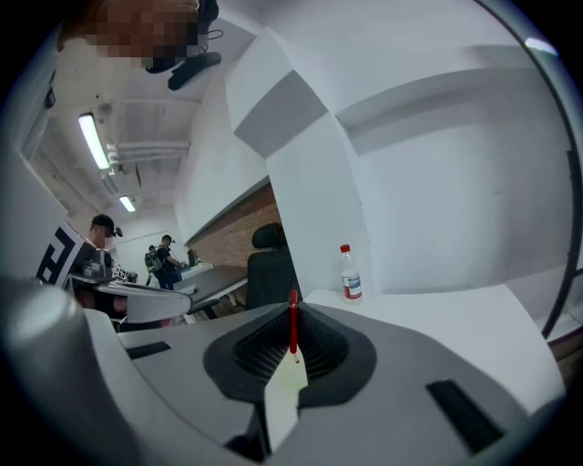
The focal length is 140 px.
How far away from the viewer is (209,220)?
151.7 centimetres

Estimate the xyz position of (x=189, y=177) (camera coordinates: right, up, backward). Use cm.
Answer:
(-165.4, 88.4, -180.0)

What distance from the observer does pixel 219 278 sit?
4.050 feet

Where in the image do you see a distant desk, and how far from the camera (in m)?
[215, 283], 1.119 m

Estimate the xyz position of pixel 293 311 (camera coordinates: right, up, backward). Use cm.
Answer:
(0.1, -6.2, -9.8)

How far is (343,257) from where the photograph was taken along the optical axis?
423mm

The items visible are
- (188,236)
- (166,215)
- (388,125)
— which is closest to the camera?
(388,125)

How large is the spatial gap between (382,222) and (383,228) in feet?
0.095

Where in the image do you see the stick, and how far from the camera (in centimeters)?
(294,323), 9.5 centimeters

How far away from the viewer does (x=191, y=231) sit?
2.324 meters

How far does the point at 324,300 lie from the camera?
1.683 feet

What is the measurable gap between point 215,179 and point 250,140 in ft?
2.733

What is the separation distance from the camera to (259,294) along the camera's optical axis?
889mm

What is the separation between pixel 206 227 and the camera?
192.0cm

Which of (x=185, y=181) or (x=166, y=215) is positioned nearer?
(x=185, y=181)

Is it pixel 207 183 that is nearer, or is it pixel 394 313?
pixel 394 313

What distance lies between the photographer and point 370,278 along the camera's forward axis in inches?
17.72

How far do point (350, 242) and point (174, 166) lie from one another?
11.747 ft

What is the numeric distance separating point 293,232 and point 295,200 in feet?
0.492
